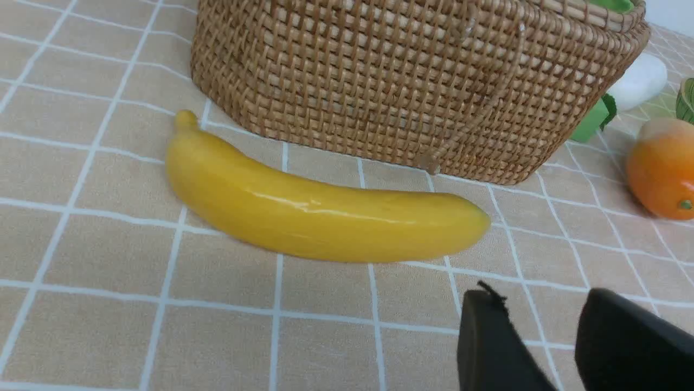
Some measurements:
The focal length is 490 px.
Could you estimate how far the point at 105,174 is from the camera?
210 mm or so.
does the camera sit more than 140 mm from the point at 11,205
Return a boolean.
true
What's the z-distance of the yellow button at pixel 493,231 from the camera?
No yellow button in view, so I can't say.
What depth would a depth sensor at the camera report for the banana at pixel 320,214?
It's about 191 mm away.
